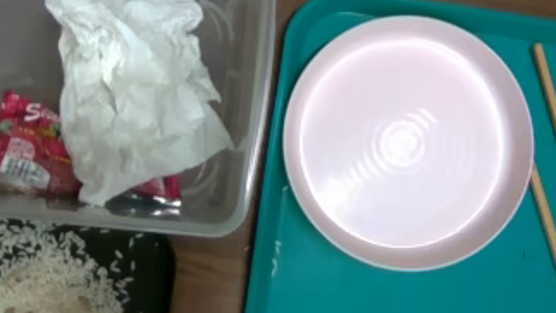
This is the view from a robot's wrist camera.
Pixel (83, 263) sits 40.2 cm from the camera.
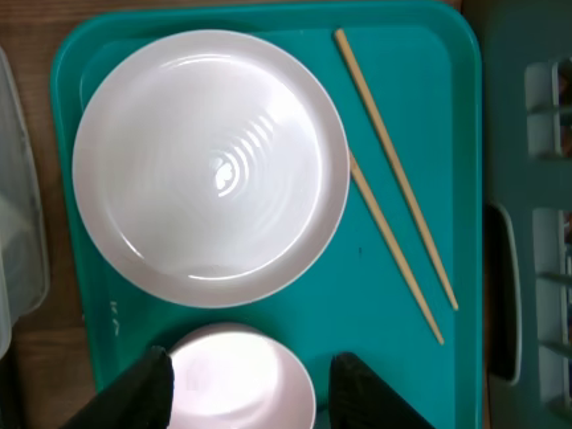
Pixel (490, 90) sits 32.7 cm from the camera.
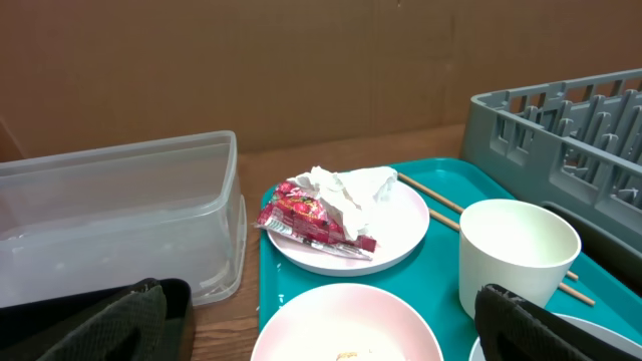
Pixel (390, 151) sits 56.8 cm from the camera.
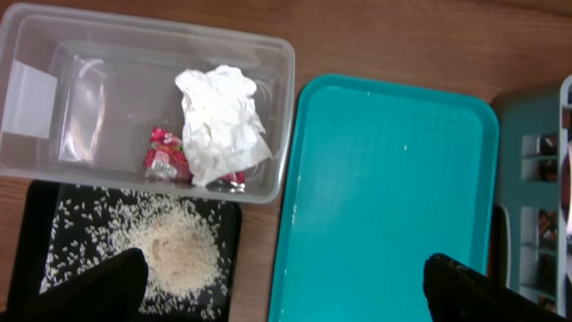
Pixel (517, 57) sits 45.5 cm from the camera.
